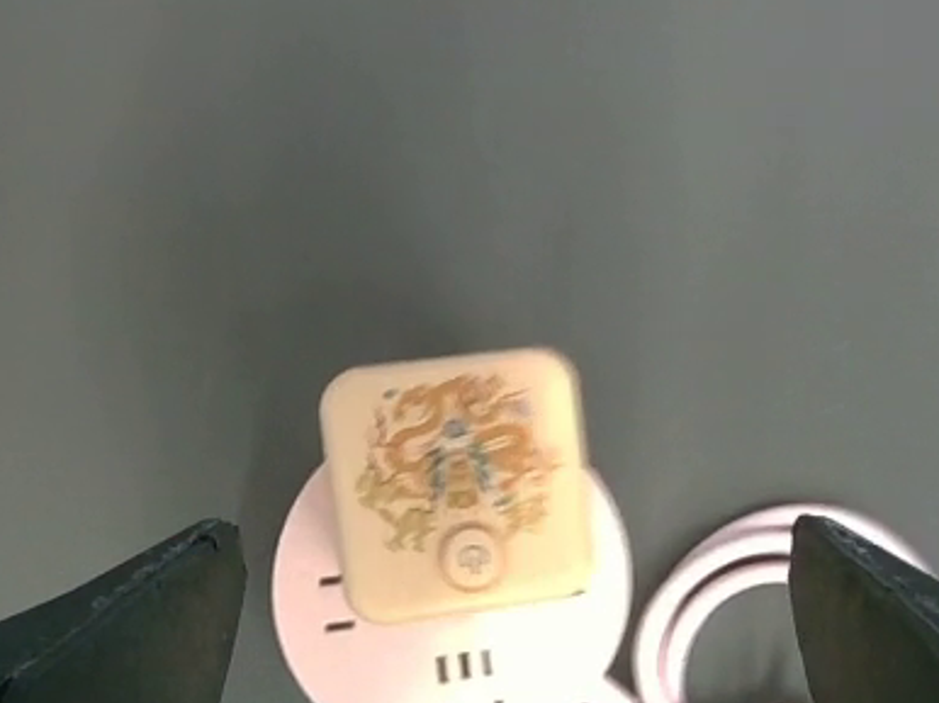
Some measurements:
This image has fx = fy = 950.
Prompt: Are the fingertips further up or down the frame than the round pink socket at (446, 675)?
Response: Up.

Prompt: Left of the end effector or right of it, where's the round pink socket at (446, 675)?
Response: Left.

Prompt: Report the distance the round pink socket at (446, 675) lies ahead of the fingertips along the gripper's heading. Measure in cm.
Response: 3.5 cm.

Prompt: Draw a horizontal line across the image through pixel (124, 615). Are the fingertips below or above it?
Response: Above.

